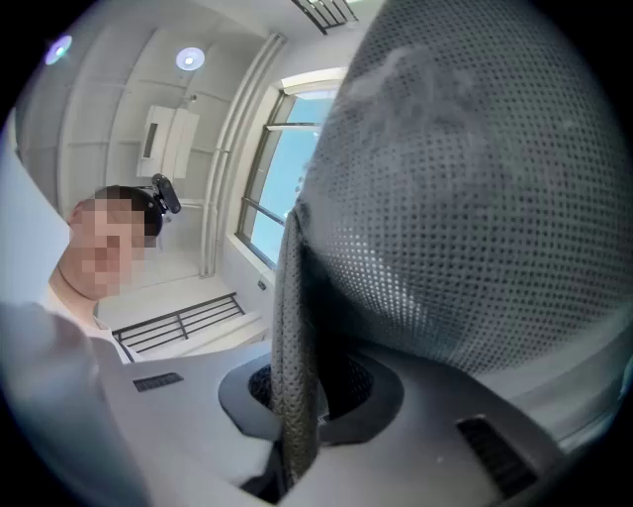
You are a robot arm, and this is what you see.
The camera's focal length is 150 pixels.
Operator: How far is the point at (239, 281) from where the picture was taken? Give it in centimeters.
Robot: It's 279.2 cm away.
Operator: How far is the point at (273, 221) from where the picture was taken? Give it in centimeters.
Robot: It's 256.9 cm away.
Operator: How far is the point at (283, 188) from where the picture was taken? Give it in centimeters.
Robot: It's 236.2 cm away.
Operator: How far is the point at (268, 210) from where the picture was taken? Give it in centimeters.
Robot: It's 260.6 cm away.
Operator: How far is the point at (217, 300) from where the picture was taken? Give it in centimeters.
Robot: It's 276.9 cm away.
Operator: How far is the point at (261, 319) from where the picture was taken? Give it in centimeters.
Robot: It's 264.8 cm away.
